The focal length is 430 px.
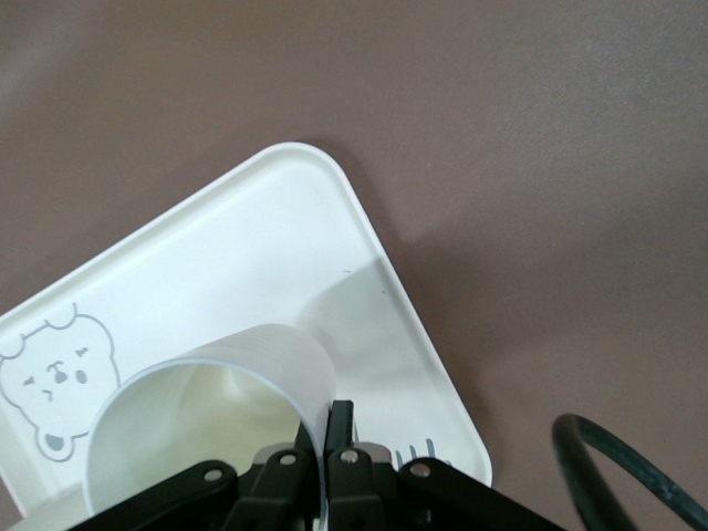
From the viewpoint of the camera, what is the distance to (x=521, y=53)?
20.1 centimetres

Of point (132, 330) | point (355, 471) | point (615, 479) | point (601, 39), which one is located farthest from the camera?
point (132, 330)

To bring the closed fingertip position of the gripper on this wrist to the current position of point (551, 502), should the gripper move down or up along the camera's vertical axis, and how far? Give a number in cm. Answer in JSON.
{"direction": "down", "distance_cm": 6.5}

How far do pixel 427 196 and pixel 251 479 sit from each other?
154 millimetres

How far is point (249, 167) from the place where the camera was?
0.751 feet

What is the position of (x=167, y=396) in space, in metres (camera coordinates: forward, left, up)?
(0.169, 0.075, -0.051)

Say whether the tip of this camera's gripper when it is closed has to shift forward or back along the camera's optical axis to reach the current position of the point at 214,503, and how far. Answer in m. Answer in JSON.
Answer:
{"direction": "back", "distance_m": 0.060}

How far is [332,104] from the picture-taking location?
0.734ft

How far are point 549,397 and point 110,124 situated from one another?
0.29 metres

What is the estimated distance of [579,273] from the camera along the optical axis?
208 mm

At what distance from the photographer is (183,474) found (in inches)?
4.33

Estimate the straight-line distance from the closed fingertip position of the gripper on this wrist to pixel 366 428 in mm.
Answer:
85

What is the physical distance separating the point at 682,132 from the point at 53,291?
1.172ft

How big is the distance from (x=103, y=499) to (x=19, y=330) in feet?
0.72

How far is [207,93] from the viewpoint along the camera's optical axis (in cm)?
23.8

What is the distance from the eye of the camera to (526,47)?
20.0 centimetres

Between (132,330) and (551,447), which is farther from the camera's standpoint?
(132,330)

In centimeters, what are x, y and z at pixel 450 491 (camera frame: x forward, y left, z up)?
(10.0, -2.2, -5.3)

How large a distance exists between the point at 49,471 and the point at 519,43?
0.40 meters

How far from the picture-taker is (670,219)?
196 mm

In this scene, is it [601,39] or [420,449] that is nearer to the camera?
[601,39]

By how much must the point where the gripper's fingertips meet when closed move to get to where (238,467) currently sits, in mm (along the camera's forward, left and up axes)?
(17, 39, -25)

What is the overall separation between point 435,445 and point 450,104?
17.9 cm

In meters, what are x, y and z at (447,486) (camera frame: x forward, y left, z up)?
(0.103, -0.022, -0.053)

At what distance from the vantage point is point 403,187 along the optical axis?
22.1 cm

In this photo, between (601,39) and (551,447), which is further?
(551,447)

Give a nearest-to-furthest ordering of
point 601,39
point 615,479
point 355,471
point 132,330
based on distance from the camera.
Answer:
1. point 355,471
2. point 601,39
3. point 615,479
4. point 132,330
